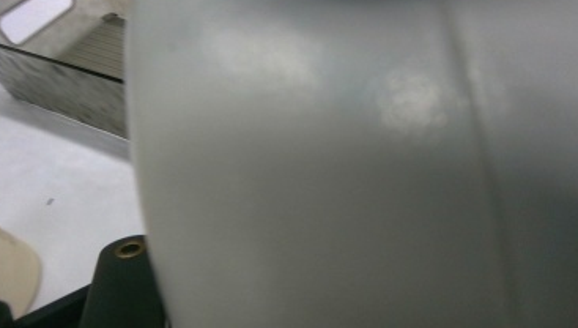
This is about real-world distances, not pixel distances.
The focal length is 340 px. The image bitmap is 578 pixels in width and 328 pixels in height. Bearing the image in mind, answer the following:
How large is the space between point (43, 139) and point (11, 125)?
0.040 m

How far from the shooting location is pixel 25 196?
0.864 feet

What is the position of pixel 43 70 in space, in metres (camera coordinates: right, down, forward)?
(-0.185, -0.071, 0.254)

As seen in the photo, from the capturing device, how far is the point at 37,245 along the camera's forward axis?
240 millimetres

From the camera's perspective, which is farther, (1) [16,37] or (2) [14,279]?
(1) [16,37]

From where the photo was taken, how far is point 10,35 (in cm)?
31.3

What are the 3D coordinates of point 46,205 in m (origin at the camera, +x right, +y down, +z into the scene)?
(-0.186, 0.032, 0.258)

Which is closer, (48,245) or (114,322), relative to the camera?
(114,322)

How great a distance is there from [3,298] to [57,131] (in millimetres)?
156

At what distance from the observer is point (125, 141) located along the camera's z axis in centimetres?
29.4

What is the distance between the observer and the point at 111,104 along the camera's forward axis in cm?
25.3

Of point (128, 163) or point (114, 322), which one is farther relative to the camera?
point (128, 163)

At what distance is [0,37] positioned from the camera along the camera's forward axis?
0.307 meters

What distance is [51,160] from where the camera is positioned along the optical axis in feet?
0.930

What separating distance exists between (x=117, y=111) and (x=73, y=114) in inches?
2.93

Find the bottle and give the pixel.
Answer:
(361, 172)

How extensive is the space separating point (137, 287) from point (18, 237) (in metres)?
0.247

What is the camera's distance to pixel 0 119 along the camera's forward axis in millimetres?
311
